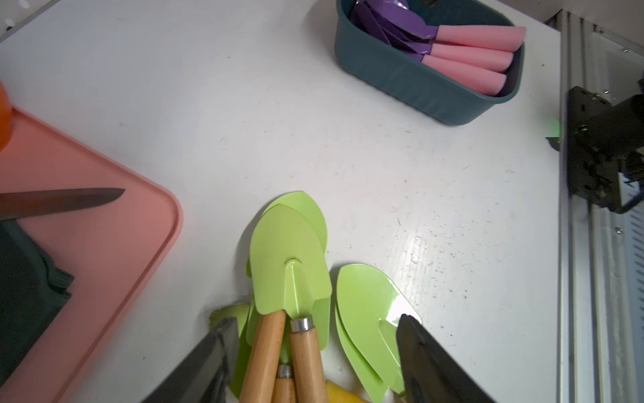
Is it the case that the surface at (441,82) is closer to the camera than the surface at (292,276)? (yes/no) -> no
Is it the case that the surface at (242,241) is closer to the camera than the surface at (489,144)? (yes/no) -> yes
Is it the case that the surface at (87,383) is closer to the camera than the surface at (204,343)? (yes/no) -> no
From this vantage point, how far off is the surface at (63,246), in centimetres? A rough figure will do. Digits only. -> 20
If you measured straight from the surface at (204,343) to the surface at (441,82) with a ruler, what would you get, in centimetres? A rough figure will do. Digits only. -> 31
